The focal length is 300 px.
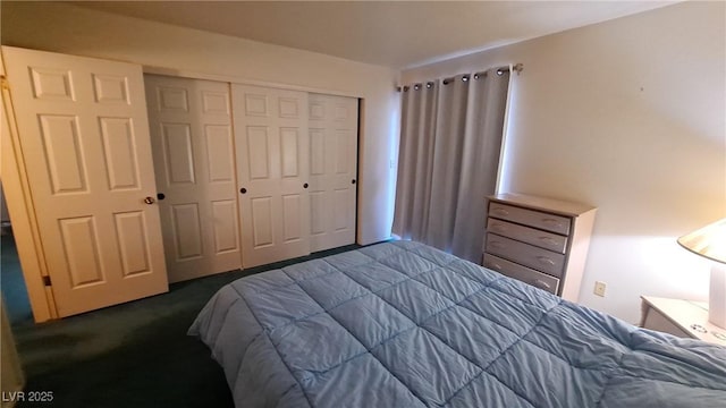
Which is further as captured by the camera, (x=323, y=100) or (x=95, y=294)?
(x=323, y=100)

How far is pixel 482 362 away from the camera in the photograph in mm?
1058

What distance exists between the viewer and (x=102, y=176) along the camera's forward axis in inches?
88.4

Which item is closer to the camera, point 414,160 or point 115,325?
point 115,325

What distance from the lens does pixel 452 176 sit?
10.6 feet

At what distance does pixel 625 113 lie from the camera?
2109mm

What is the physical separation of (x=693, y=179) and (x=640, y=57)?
2.89 ft

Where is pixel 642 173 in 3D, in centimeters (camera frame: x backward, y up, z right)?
(-207, 21, 195)

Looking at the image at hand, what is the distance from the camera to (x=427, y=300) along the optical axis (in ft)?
4.70

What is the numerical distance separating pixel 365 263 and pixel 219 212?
1.86 m

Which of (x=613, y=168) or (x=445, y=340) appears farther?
(x=613, y=168)

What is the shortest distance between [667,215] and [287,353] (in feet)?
8.30

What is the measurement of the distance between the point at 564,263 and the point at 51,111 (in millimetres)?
3731

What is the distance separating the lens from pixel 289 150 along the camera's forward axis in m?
3.20

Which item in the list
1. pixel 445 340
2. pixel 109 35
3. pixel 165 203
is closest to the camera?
pixel 445 340

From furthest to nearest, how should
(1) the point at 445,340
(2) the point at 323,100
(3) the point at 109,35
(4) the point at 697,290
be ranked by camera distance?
(2) the point at 323,100, (3) the point at 109,35, (4) the point at 697,290, (1) the point at 445,340

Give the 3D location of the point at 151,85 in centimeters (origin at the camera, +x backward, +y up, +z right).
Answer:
(-250, 100, -179)

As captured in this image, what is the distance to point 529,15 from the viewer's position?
2.08m

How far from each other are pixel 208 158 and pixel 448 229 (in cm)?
260

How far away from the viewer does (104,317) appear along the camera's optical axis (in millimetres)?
2271

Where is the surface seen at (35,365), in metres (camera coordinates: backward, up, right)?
(-1.78, -0.97, -1.96)

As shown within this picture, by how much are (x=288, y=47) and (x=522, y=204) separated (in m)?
2.61

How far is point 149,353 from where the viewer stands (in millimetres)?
1919
